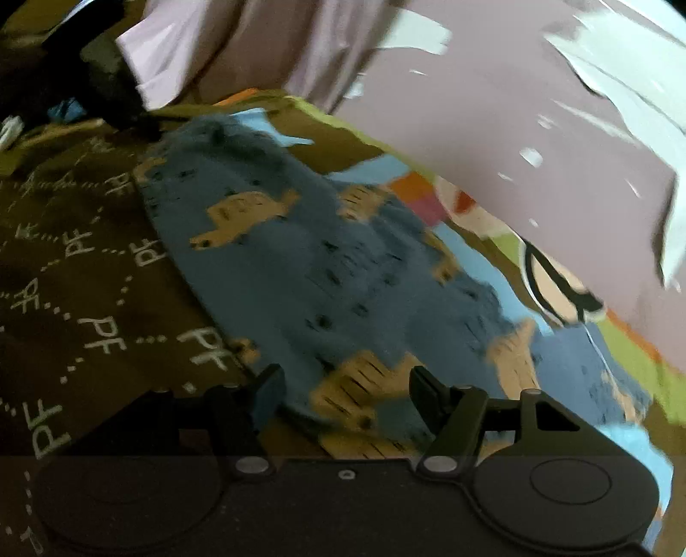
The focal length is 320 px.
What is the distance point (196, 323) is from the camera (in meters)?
0.17

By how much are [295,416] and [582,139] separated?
46.2 centimetres

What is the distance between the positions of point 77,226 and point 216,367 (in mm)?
185

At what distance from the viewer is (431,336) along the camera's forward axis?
0.20m

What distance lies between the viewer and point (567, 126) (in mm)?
312

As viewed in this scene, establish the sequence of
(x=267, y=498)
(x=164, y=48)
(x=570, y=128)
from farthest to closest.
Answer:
(x=164, y=48)
(x=570, y=128)
(x=267, y=498)

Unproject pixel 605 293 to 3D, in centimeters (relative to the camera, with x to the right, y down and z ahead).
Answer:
(37.9, -0.1, 35.9)

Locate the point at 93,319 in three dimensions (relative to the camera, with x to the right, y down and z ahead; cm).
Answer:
(-15.7, 1.5, 15.2)

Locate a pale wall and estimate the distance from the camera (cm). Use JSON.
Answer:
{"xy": [492, 128], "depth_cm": 38.5}

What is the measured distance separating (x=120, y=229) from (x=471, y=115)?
0.46m

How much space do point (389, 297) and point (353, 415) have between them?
0.09m

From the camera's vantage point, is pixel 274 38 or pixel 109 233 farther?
pixel 274 38

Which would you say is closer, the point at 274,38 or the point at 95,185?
the point at 95,185

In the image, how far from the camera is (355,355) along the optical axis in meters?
0.18

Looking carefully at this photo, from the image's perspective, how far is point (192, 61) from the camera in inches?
13.85

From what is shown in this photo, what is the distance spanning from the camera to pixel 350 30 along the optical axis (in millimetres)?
393

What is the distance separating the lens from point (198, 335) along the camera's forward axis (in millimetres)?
168

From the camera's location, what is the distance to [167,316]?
0.17 meters
